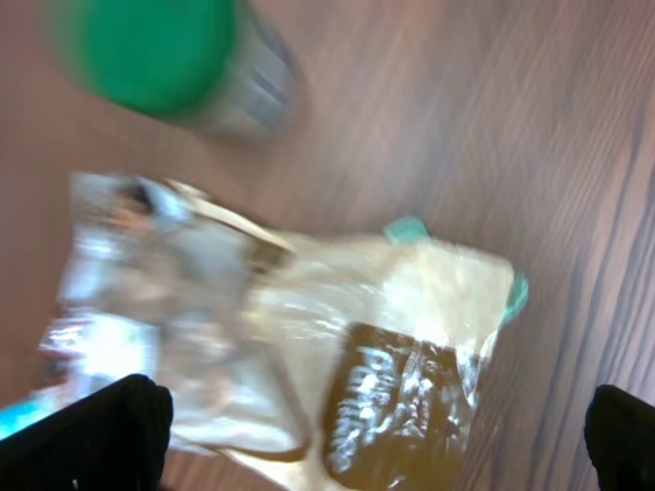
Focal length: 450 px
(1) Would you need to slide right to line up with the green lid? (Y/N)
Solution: N
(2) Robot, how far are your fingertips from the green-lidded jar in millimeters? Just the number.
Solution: 137
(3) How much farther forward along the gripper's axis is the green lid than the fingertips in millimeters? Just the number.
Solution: 106
